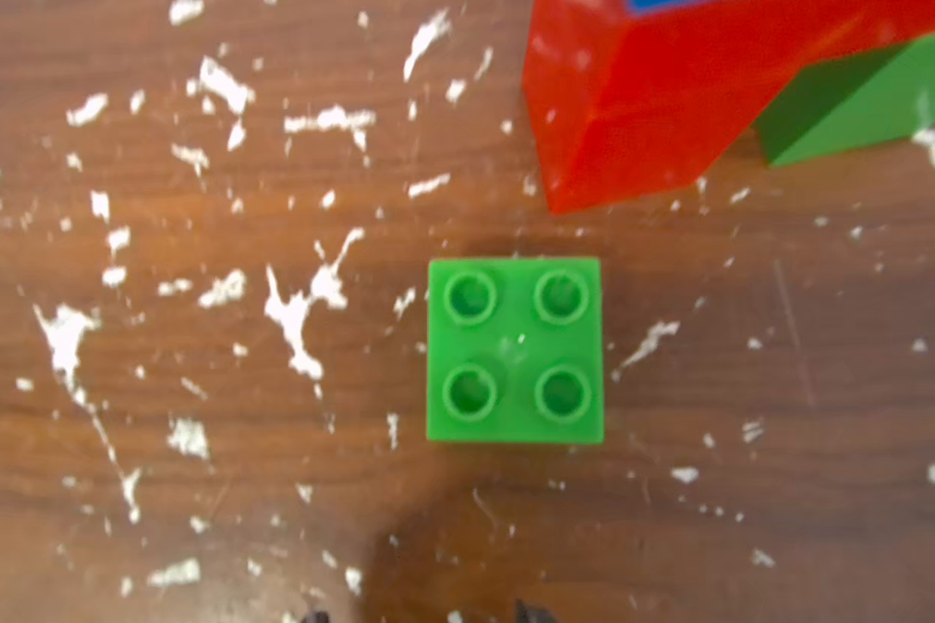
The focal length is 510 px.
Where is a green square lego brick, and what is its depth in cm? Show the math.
Position in the image: (513, 383)
Opposite edges: (427, 350), (602, 350)
Apparent size = 602 - 427 = 175 px
Actual size ≈ 3.0 cm
Distance from the camera = focal length · actual size / apparent size = 510 · 3.0 / 175 = 8.7 cm
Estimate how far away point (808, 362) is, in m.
0.10
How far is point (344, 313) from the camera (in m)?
0.12
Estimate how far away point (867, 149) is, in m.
0.11
